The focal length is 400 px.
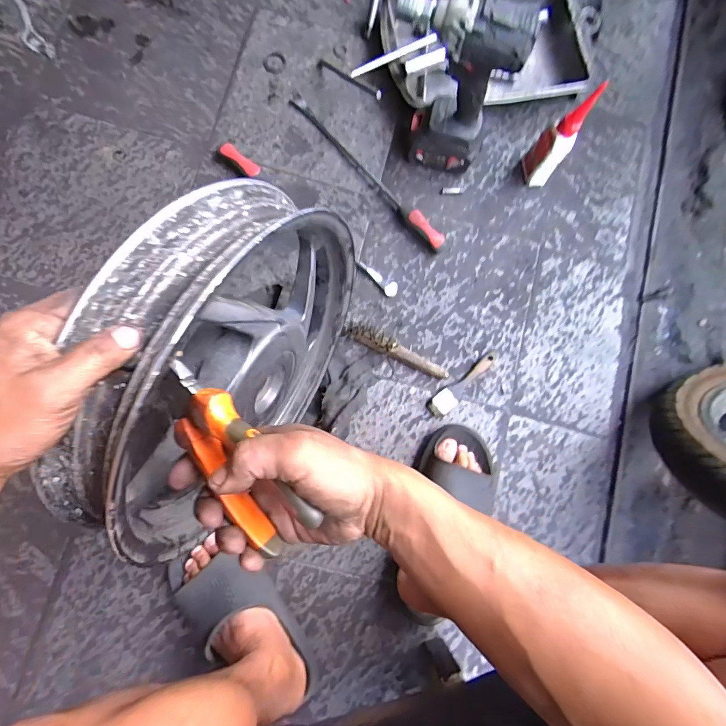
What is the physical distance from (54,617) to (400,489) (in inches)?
23.53

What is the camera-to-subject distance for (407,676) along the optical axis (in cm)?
57.7

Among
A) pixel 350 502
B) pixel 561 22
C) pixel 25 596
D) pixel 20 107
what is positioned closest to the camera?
pixel 350 502

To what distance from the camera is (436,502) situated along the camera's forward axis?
260mm

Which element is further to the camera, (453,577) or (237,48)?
(237,48)

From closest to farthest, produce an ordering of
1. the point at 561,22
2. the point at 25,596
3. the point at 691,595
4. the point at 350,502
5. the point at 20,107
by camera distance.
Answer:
the point at 350,502, the point at 691,595, the point at 25,596, the point at 20,107, the point at 561,22

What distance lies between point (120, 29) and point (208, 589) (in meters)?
0.902

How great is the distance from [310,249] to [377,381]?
0.884 feet

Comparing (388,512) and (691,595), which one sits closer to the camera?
(388,512)

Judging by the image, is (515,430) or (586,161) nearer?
(515,430)

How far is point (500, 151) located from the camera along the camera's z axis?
0.712m

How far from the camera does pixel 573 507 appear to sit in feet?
2.081

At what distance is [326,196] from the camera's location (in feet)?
2.213

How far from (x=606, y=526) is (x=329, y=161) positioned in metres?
0.763

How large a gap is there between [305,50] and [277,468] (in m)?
0.776

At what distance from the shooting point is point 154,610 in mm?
561

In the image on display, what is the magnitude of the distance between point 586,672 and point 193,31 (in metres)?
0.977

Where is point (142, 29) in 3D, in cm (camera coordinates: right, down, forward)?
(-37.8, -57.2, 68.3)

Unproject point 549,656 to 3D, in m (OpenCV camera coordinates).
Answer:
(0.104, 0.164, 0.223)

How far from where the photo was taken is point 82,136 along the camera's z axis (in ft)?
2.131

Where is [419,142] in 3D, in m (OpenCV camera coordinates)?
(0.093, -0.361, 0.652)

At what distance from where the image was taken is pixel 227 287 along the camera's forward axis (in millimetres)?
629

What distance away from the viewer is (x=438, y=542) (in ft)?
0.825
